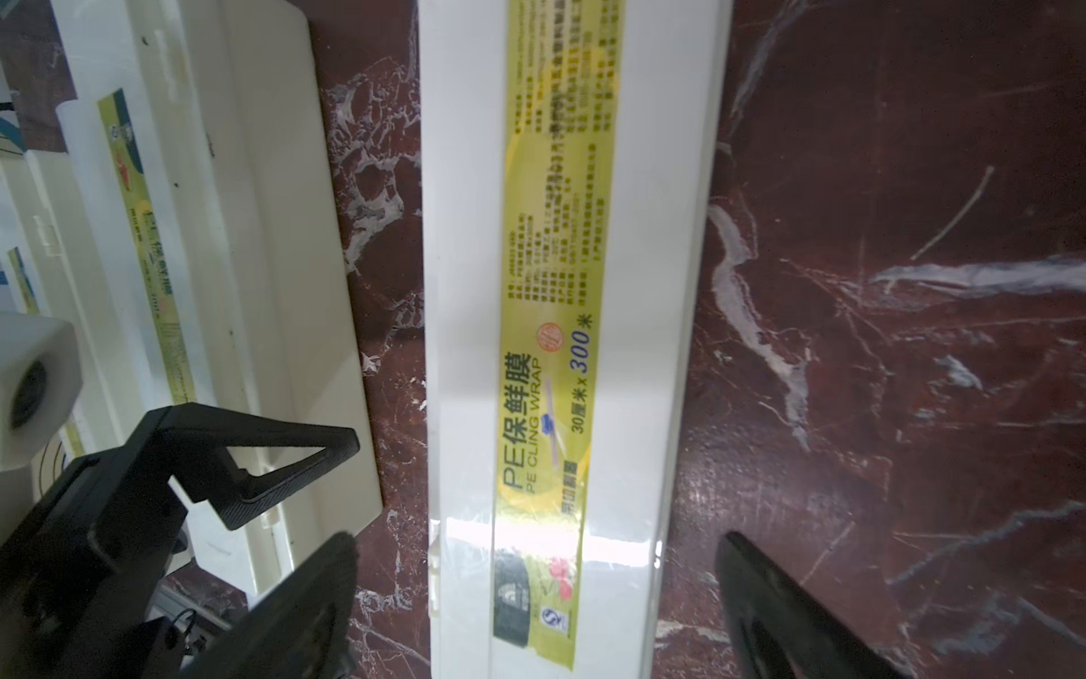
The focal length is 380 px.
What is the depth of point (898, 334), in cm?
15.2
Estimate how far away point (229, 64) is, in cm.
20.4
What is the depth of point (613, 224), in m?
0.099
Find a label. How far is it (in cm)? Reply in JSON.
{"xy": [563, 48], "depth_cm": 9.6}
